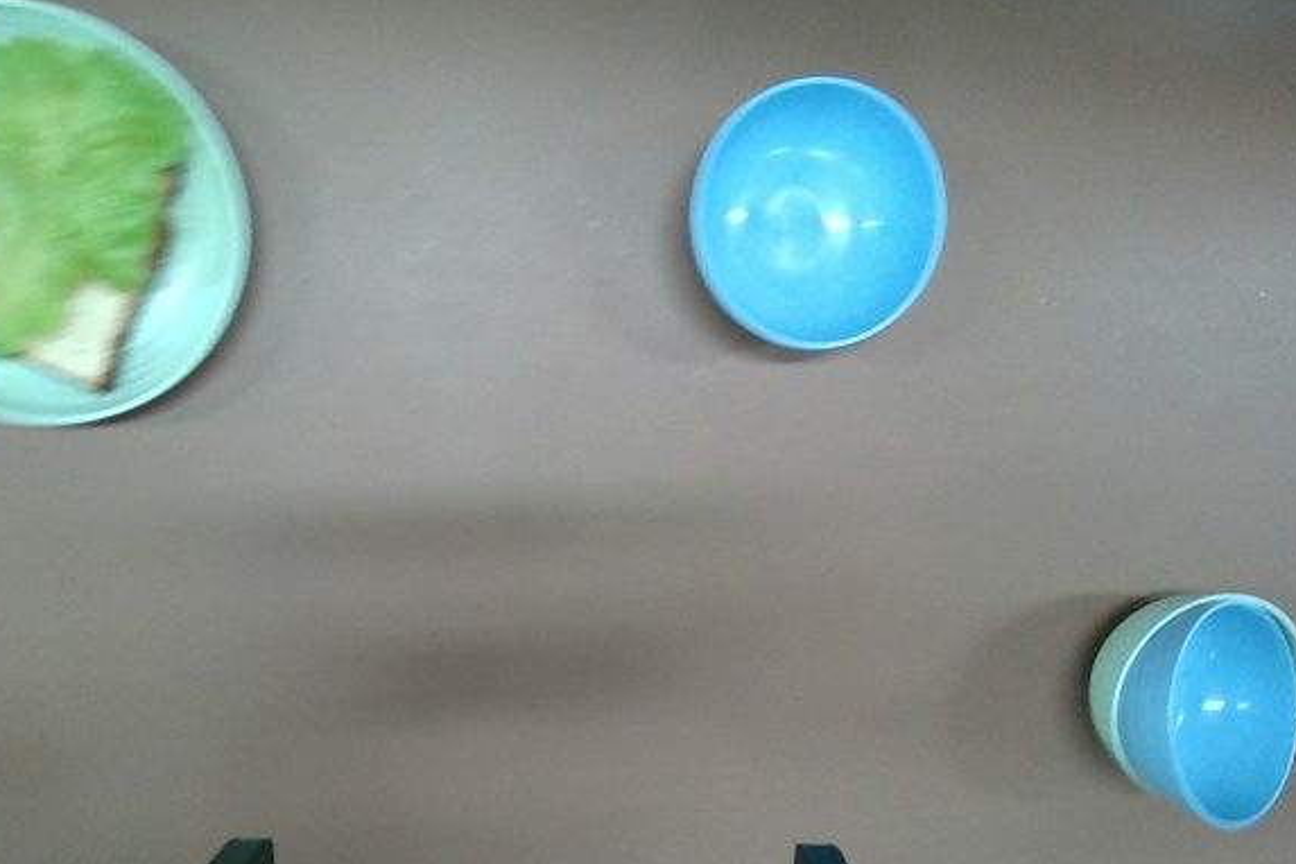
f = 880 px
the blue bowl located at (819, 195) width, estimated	14.0 centimetres
